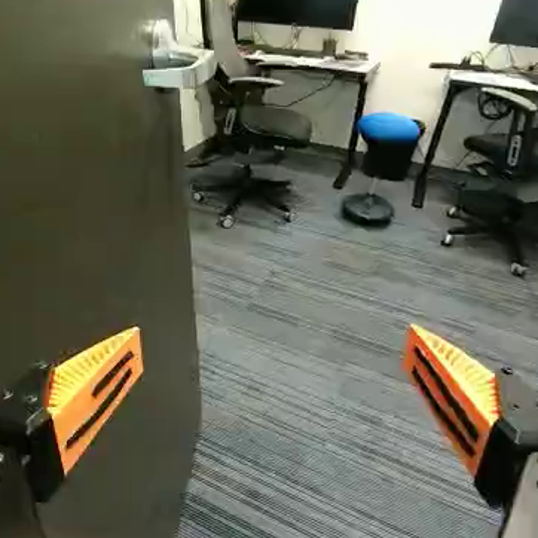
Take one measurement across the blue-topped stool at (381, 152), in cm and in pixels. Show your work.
True span ≈ 59.8 cm
Edges: (357, 221), (396, 113)
Span in pixels = √((396 - 357)² + (221 - 113)²) = 115 px
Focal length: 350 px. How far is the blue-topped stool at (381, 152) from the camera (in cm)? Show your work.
Depth = focal length × true span / span in pixels = 350 × 59.8 / 115 = 182.0 cm
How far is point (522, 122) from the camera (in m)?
1.559
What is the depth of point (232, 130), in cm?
171.9
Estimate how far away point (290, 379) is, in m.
1.228
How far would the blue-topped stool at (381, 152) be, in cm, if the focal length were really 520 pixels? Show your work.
Depth = focal length × true span / span in pixels = 520 × 59.8 / 115 = 270.4 cm
